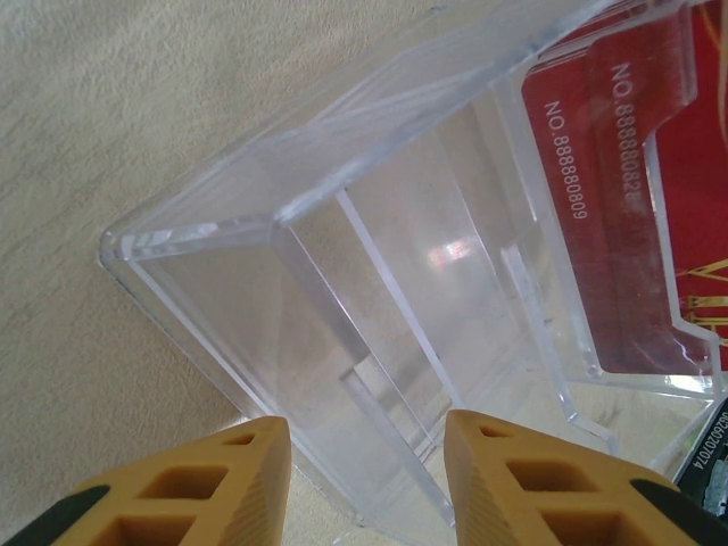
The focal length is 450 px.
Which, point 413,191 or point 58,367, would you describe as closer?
point 58,367

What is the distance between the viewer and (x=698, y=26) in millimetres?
73

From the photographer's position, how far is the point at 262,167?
90 mm

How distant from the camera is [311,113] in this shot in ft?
0.313

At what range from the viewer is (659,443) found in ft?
0.799

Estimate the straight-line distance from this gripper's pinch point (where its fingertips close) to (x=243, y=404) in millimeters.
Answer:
28

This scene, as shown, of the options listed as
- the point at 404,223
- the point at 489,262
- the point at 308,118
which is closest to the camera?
the point at 308,118

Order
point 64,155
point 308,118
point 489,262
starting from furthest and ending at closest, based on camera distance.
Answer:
1. point 489,262
2. point 308,118
3. point 64,155

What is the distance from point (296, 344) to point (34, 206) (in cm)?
5.7

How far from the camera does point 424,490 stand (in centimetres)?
13.7

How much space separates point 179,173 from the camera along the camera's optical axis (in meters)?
0.084

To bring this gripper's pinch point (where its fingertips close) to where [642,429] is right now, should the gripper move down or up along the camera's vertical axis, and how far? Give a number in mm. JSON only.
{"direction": "down", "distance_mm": 48}

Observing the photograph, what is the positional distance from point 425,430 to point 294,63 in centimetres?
10.8

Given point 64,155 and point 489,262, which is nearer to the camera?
point 64,155

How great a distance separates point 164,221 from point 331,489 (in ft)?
0.275

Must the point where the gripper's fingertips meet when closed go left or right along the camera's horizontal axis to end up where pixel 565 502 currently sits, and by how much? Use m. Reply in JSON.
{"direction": "right", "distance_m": 0.027}

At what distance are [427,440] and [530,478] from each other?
0.067 meters

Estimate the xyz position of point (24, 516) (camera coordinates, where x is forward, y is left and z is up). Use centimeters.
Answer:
(8.2, 6.2, -4.6)

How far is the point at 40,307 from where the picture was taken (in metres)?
0.076

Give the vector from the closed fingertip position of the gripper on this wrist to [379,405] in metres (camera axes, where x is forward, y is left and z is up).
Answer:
(0.029, -0.005, -0.003)

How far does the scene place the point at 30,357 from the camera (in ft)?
0.252

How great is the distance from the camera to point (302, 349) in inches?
4.14

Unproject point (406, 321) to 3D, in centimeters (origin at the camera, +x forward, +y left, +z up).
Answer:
(12.3, -1.3, -1.4)

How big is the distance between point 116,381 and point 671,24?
0.392 ft

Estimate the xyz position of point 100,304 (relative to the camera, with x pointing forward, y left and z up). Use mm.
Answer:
(81, 48, -6)
